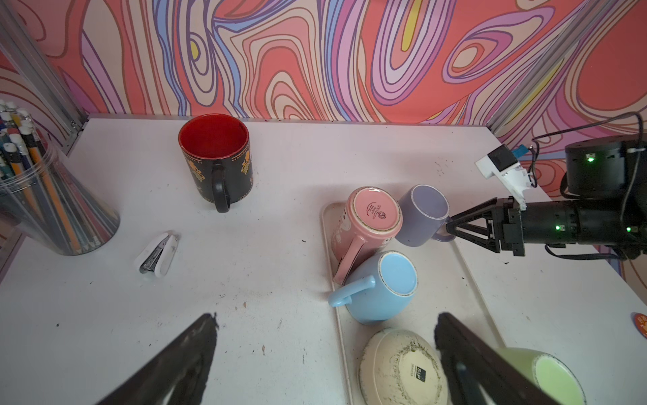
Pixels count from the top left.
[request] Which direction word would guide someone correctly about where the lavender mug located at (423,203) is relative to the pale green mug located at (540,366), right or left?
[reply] left
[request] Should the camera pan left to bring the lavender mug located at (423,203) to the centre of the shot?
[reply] no
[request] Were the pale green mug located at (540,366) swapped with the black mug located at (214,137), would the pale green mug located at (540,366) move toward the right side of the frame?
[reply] no
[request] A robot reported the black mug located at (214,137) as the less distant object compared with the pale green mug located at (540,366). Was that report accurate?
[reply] no
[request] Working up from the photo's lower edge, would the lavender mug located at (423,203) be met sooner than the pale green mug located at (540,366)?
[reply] no
